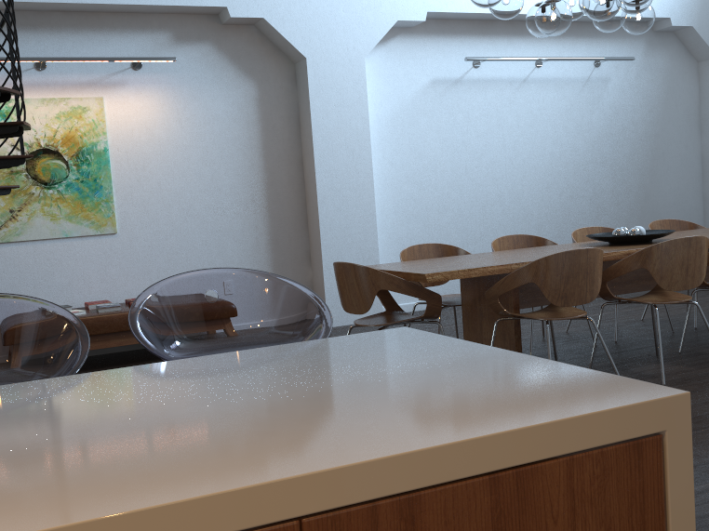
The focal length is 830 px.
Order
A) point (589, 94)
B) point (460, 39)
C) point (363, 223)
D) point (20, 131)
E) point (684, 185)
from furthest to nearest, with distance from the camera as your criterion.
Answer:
point (684, 185) > point (589, 94) > point (460, 39) > point (363, 223) > point (20, 131)

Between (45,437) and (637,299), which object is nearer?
(45,437)

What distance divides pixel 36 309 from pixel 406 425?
1.30 metres

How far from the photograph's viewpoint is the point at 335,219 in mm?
7876

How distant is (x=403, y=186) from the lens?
8.49 meters

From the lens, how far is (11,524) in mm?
871

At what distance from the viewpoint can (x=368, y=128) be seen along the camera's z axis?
798 cm

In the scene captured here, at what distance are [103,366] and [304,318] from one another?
4839 millimetres

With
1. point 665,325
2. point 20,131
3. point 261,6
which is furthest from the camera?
point 261,6

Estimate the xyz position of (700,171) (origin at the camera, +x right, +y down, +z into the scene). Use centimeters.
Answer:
(423, -115, 1015)

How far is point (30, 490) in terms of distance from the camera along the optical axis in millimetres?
981

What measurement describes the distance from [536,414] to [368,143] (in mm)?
6978

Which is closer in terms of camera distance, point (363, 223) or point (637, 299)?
point (637, 299)

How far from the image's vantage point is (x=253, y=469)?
1000 mm

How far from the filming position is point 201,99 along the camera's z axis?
761cm

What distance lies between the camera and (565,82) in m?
9.27

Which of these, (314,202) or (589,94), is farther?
(589,94)

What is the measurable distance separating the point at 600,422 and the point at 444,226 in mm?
7616

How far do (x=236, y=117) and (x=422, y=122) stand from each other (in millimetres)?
1986

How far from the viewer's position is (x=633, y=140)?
971 cm

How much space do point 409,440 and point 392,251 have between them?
7417 millimetres

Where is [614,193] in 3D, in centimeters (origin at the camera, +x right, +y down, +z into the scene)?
(302, -83, 962)

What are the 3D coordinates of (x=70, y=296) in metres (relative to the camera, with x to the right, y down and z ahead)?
(-2.49, 0.27, 7.20)
